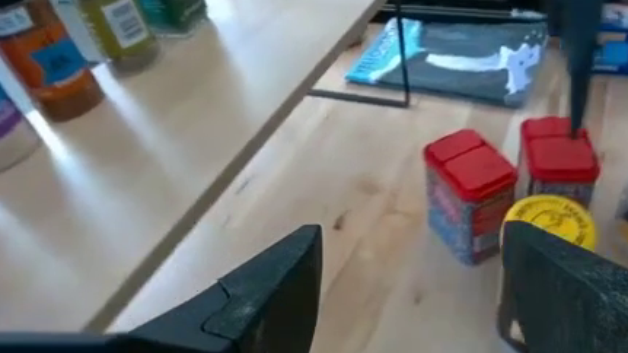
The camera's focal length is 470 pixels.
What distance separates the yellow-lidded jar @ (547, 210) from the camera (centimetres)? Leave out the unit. 26.2
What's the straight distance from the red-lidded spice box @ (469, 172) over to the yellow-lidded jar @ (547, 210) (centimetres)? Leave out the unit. 7.7
